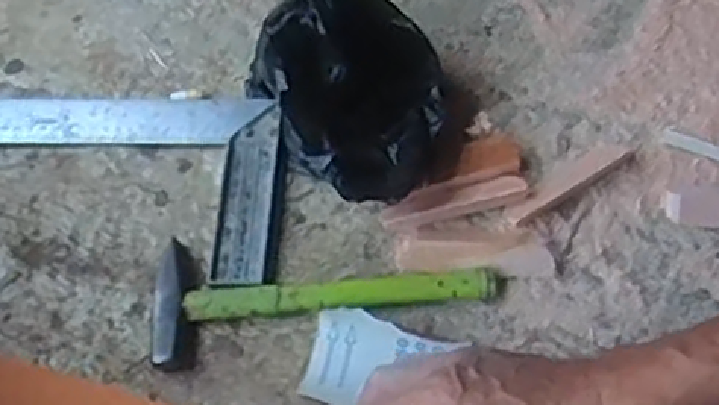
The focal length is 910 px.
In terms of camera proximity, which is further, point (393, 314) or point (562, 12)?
point (562, 12)

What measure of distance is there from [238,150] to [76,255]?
0.459 ft

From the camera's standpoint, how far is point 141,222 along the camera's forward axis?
70.0 centimetres

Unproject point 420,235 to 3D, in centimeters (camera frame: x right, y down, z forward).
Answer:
(4.7, 2.5, 67.9)

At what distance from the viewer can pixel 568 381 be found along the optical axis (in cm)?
43.2

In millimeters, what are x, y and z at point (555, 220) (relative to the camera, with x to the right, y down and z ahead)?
(148, 14, 674)

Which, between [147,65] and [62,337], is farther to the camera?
[147,65]

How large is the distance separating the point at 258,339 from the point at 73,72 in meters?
0.28

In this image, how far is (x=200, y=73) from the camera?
29.62 inches

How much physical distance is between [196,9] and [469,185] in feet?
0.95

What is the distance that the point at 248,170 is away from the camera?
704 mm

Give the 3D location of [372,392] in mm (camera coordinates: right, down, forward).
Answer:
(7, 97, 477)

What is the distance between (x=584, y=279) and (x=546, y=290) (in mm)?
29

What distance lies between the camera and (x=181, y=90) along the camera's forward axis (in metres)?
0.75

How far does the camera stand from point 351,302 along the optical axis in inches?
25.47

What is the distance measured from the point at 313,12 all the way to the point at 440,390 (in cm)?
30.0

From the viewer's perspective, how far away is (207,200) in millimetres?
703

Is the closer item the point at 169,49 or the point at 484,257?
the point at 484,257

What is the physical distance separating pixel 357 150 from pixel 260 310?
131 millimetres

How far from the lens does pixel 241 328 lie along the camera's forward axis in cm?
66.1

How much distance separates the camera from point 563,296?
0.65m
